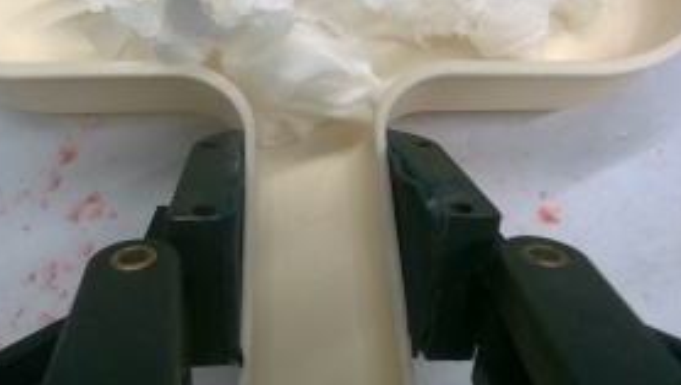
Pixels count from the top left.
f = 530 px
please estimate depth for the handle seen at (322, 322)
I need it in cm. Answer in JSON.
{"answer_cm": 8.7}
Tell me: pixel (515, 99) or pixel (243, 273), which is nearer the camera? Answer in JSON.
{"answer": "pixel (243, 273)"}
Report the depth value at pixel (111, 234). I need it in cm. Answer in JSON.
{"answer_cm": 11.2}
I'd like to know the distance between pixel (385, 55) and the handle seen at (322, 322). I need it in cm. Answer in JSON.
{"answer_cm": 5.4}
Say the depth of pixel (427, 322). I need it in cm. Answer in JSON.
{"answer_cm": 7.8}
